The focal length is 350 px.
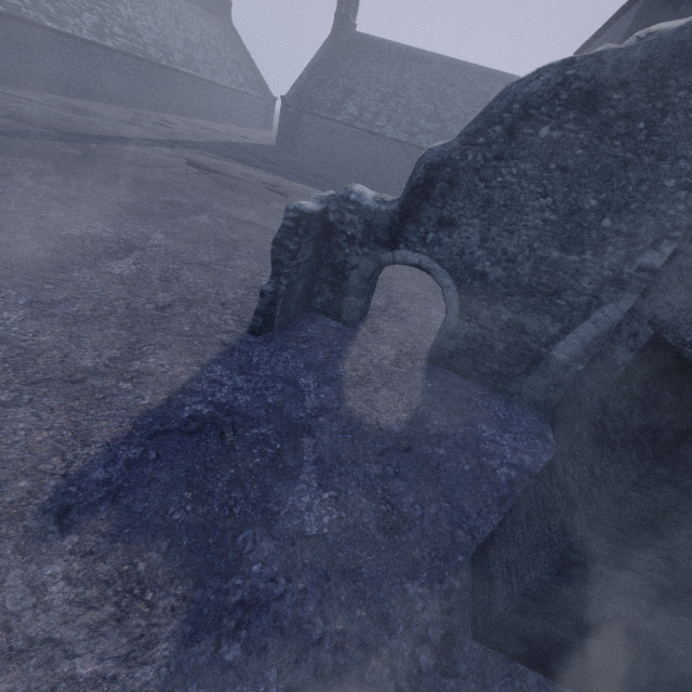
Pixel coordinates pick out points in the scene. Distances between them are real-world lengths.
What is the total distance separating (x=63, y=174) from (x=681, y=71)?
1109cm

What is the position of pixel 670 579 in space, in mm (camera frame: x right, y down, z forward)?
(1556, 1116, 1657)

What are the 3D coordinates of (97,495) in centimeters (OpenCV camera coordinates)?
(-180, 109, 251)

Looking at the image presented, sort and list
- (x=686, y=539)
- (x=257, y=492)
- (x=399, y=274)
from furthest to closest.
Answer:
1. (x=399, y=274)
2. (x=257, y=492)
3. (x=686, y=539)

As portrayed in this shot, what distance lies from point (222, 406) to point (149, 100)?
3043cm

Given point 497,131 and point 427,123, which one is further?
point 427,123

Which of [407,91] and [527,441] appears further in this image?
[407,91]

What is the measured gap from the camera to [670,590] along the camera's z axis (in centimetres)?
169

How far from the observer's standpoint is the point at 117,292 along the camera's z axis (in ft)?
15.5

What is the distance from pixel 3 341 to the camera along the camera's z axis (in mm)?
3480

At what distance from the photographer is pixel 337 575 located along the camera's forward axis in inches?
97.8

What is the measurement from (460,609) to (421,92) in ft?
104

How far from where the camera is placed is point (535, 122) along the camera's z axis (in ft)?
12.3

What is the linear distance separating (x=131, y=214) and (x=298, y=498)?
717 centimetres

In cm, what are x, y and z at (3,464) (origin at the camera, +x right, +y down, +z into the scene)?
(-249, 86, 252)

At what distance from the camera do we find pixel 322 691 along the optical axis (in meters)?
1.96

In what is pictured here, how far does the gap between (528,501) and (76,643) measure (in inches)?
109

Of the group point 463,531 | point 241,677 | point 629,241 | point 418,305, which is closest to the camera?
point 241,677

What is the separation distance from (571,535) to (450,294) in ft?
11.5

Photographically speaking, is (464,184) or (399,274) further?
(399,274)

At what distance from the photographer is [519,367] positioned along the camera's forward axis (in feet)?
15.9

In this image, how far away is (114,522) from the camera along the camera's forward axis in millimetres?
2391

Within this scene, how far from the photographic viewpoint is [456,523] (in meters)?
3.10
